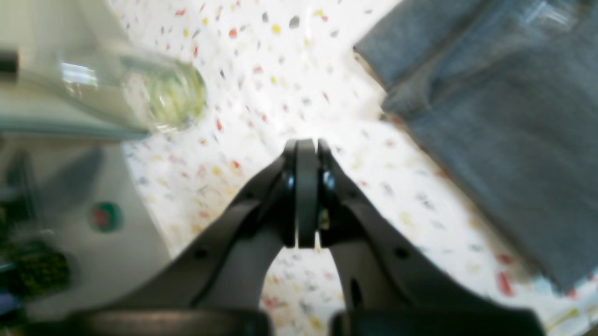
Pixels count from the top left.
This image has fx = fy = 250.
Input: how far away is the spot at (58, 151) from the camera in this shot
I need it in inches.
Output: 19.2
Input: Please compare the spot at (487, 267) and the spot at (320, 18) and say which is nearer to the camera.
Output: spot at (487, 267)
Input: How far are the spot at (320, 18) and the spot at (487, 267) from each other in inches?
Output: 10.7
